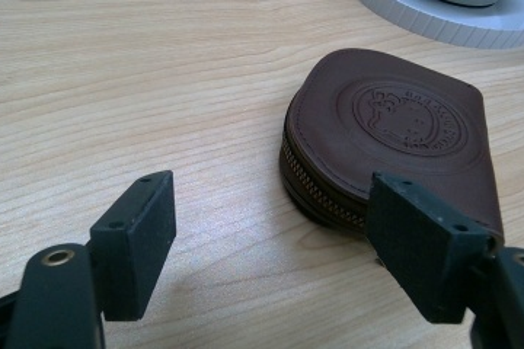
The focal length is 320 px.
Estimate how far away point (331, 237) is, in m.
0.14
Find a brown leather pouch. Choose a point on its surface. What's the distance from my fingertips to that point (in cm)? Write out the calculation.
Where the fingertips would meet: pixel (268, 195), depth ≈ 11.4 cm
Brown leather pouch: pixel (386, 117), depth ≈ 13.8 cm
Forward = object depth − fingertip depth = 13.8 − 11.4 = 2.4 cm
Right of the fingertips ≈ 5.4 cm
Down from the fingertips ≈ -3.3 cm
Straight-line distance = √(forward² + right² + down²) = √(2.4² + 5.4² + (-3.3)²) = 6.8 cm
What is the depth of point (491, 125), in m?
0.19
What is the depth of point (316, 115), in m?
0.13
